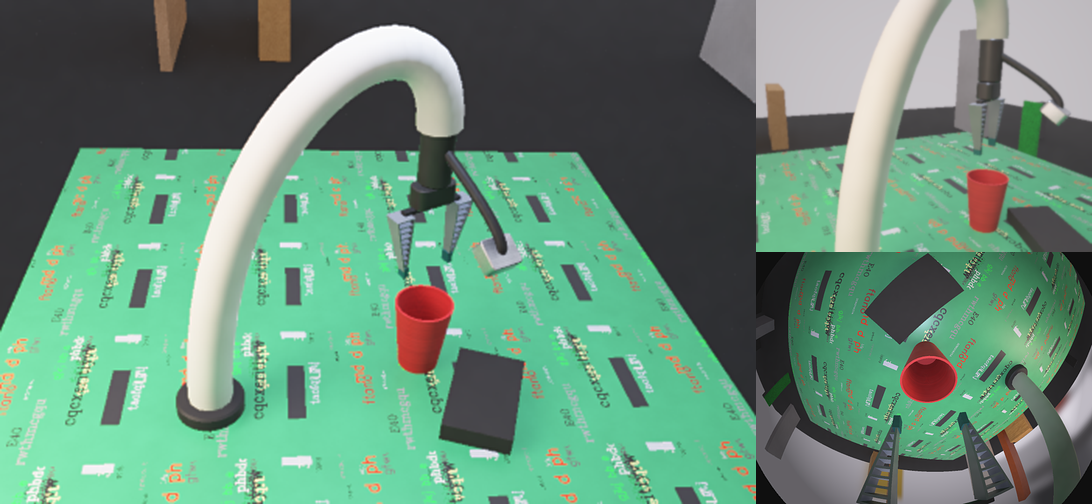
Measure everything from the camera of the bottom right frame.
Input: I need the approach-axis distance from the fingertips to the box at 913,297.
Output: The box at 913,297: 13.3 cm.
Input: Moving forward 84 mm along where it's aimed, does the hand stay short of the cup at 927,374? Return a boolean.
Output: True
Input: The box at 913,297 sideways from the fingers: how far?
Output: That's 1.9 cm left.
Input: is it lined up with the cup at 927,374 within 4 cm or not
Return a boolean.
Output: True
